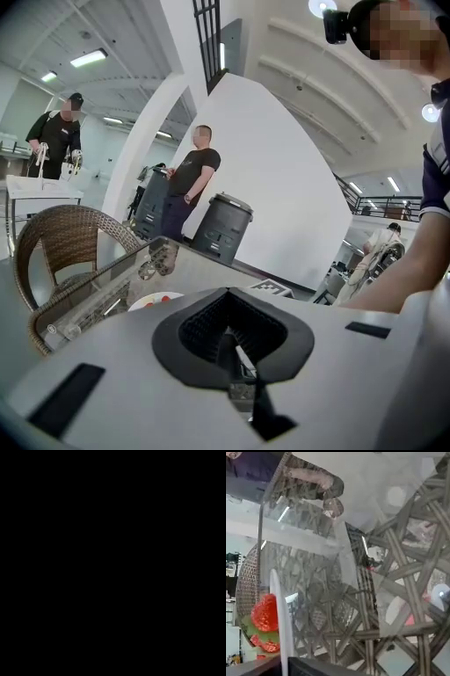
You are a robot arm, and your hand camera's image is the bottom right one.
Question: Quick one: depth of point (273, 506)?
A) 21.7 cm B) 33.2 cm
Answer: B)

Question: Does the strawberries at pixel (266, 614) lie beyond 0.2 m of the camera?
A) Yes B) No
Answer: B)

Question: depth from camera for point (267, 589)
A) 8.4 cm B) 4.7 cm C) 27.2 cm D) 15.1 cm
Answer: C)

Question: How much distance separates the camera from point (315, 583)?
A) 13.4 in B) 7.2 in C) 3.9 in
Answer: B)

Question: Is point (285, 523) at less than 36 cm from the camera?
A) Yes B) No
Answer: A)

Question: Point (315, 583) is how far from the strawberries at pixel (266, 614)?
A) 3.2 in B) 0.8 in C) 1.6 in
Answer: A)

